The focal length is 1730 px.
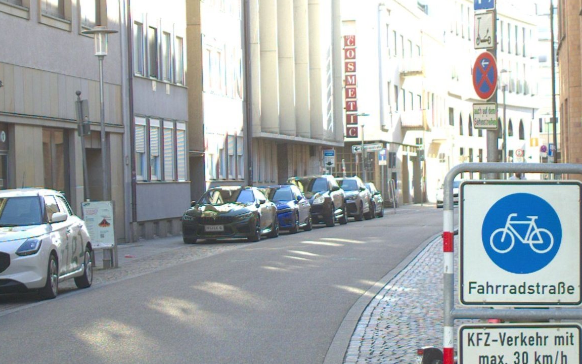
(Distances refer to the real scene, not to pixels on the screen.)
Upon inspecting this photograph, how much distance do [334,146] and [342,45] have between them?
4.65 metres

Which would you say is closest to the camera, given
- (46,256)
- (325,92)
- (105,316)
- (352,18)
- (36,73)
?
(105,316)

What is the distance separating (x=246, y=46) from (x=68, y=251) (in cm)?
3442

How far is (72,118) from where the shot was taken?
3699cm

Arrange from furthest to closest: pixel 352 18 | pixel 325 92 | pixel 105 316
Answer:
pixel 352 18, pixel 325 92, pixel 105 316

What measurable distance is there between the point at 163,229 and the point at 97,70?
23.2 ft

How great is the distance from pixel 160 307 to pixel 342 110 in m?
57.6

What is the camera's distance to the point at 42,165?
34.9 metres

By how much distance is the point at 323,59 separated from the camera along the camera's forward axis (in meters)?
70.3

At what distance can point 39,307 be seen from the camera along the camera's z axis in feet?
70.0

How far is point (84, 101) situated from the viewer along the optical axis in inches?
1498

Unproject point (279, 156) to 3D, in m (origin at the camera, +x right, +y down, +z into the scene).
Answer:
(-0.40, -0.93, 63.67)

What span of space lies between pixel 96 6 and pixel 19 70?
577cm

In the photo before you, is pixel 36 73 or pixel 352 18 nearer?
pixel 36 73

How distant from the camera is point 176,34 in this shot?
154ft

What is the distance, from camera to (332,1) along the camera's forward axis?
7378 centimetres

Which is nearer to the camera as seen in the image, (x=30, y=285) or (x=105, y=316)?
(x=105, y=316)

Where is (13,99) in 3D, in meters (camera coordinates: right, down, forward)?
(-5.34, -1.58, 33.27)

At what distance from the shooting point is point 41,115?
34859 millimetres

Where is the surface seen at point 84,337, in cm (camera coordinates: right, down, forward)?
(-199, 149, 1661)

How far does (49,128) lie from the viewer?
35443 millimetres

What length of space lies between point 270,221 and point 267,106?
17.2m
